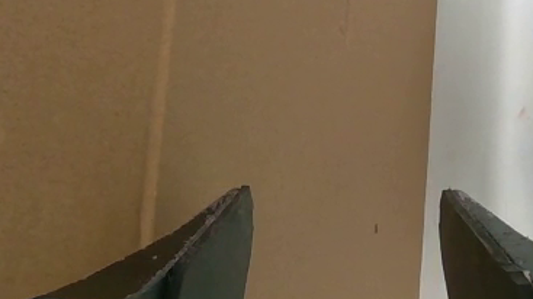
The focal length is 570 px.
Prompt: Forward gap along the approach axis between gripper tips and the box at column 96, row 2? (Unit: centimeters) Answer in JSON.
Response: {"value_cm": 3.6}

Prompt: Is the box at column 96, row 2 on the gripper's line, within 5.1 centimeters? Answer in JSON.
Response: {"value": false}

